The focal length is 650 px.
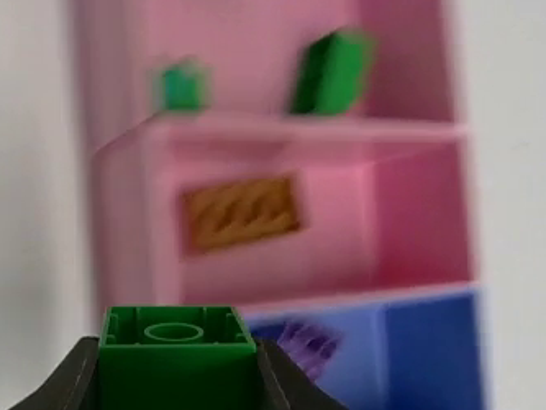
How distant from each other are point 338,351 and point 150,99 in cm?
17.5

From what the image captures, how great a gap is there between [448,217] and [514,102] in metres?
0.150

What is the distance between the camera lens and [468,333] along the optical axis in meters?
0.330

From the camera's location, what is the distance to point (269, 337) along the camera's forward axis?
30.4 cm

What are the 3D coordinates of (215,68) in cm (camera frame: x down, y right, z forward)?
(-6.7, -2.9, 32.4)

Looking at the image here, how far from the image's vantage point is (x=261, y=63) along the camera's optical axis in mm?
339

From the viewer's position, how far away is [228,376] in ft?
0.414

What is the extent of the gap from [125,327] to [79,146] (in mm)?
155

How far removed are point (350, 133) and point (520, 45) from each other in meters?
0.228

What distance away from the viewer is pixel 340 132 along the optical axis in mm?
284

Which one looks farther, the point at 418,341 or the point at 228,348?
the point at 418,341

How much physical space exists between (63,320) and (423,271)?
0.189 m

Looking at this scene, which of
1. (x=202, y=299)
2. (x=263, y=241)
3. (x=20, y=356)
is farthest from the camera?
(x=263, y=241)

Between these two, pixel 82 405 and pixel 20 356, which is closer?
pixel 82 405

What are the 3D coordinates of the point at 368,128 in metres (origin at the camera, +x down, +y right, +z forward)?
(-0.032, 0.040, 0.289)

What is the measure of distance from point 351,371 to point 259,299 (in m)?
0.072

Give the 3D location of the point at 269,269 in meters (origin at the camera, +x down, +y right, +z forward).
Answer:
(0.033, -0.002, 0.329)

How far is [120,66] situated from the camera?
274mm

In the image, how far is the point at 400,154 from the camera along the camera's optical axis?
350mm

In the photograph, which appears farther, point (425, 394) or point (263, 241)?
point (425, 394)

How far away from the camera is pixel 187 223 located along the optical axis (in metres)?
0.297

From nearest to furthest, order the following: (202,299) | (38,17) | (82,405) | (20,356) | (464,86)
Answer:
(82,405) → (20,356) → (38,17) → (202,299) → (464,86)

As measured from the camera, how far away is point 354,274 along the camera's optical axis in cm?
35.9
